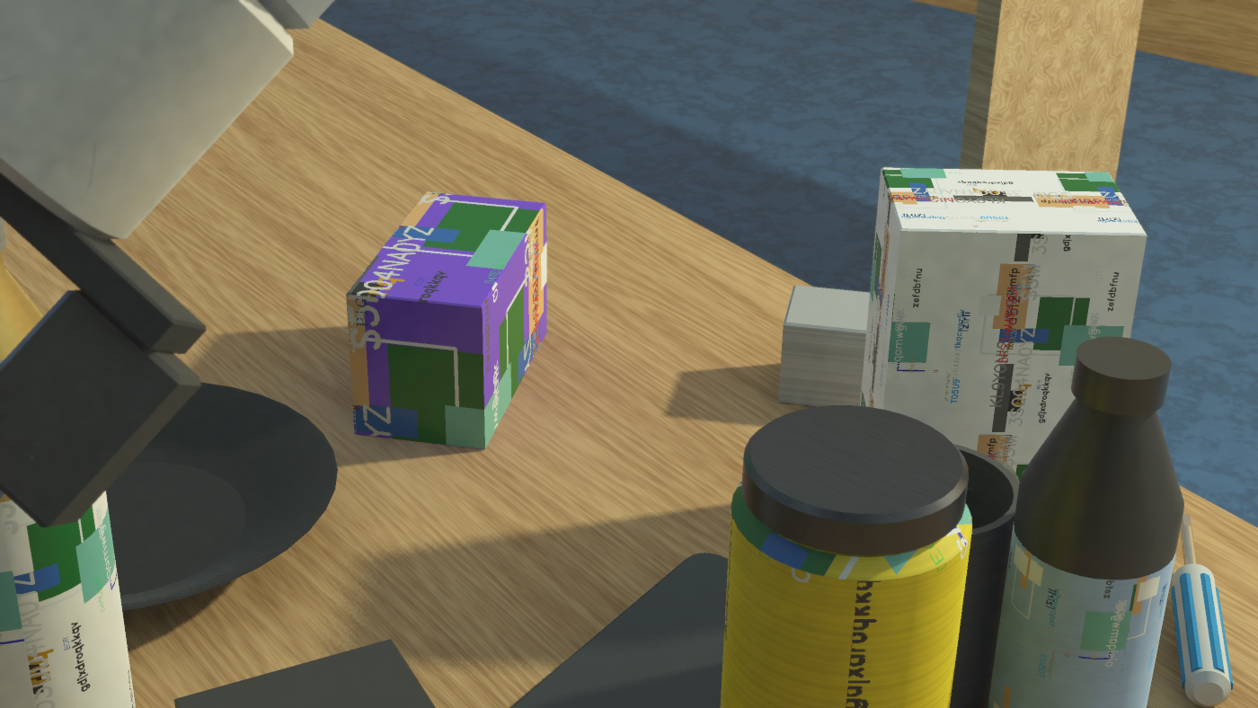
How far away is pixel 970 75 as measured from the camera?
2.271 meters

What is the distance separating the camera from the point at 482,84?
3.326 metres

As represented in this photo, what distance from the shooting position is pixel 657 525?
0.793m

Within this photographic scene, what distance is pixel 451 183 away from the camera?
1.140 metres

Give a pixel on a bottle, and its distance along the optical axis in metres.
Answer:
[1093, 542], 0.581 metres

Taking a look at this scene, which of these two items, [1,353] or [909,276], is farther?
[909,276]

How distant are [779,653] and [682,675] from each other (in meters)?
0.142

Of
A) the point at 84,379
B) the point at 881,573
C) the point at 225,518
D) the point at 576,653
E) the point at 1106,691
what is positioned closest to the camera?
the point at 84,379

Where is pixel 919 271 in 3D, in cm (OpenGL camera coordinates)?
(11.4, 3.2, -70.3)

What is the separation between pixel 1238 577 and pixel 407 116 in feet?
2.252

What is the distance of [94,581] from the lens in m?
0.601

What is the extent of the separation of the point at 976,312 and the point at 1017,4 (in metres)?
1.597

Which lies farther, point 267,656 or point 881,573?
point 267,656

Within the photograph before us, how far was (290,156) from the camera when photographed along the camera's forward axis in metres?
1.175

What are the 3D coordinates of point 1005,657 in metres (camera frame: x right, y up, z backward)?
(0.131, -0.106, -0.625)

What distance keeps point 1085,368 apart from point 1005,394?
0.156 meters

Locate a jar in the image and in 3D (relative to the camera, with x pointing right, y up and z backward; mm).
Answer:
[846,563], at (64, -62, -529)

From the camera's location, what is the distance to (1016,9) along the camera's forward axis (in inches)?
87.32

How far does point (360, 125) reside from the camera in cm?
122.9
